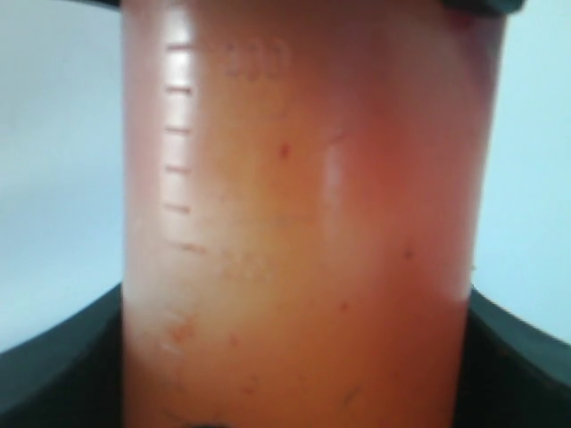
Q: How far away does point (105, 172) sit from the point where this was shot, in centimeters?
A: About 42.4 centimeters.
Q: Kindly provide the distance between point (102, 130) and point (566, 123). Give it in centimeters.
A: It comes to 38.0 centimeters.
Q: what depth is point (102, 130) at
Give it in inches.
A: Looks like 16.6 inches.
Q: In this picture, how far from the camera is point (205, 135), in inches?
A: Looks like 2.5 inches.
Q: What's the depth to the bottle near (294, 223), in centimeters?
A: Depth: 6.2 centimeters.
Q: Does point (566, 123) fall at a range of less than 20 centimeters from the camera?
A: nope
